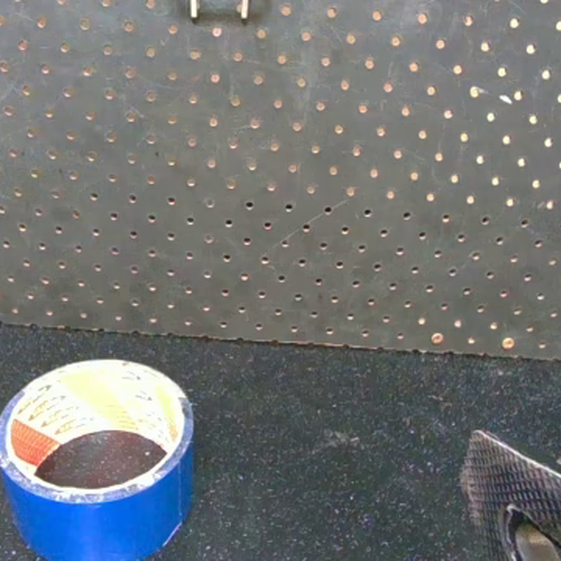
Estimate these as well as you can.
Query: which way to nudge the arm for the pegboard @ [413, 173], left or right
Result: right
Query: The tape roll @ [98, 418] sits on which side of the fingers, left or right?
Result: left
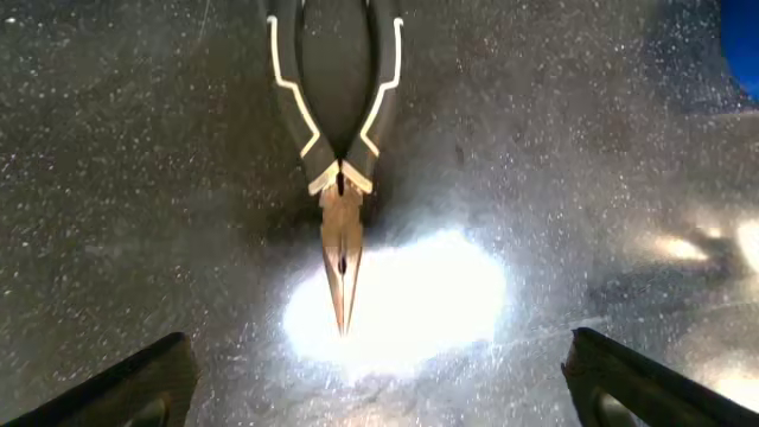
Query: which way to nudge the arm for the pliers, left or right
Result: left
